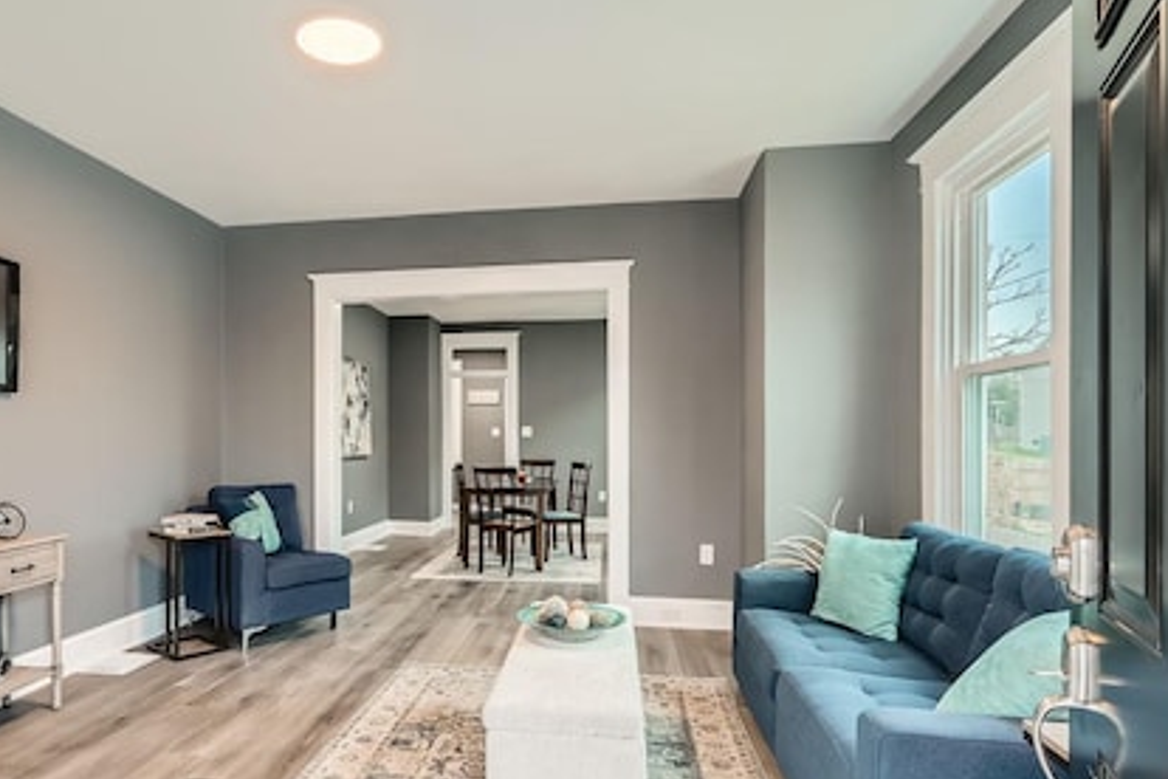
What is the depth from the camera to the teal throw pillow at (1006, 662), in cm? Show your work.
Edge pixels: (940, 713), (1066, 610)
Actual size across the line of sight ≈ 36.9 cm
Size in pixels = √((1066 − 940)² + (713 − 610)²) = 163 px
Focal length ≈ 720 px
Distance from the camera = focal length × actual size / size in pixels = 720 × 36.9 / 163 = 163.0 cm
